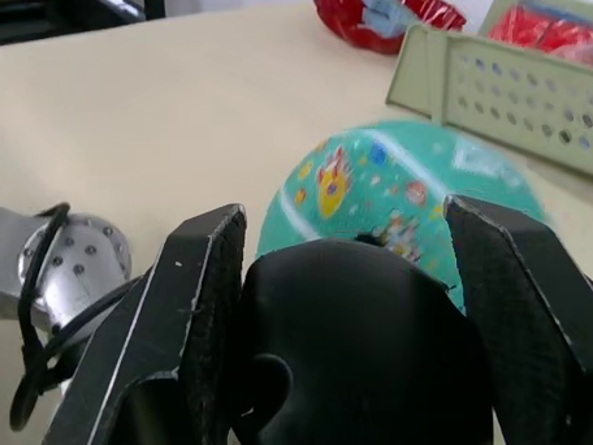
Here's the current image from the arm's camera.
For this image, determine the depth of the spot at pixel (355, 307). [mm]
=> Its depth is about 77 millimetres.
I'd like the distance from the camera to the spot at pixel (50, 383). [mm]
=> About 246 millimetres from the camera.
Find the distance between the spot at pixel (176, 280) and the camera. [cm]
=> That's 6.8 centimetres.
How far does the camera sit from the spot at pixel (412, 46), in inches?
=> 21.7 inches or so.
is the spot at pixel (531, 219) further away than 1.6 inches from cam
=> Yes
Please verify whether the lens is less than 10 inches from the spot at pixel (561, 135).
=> No
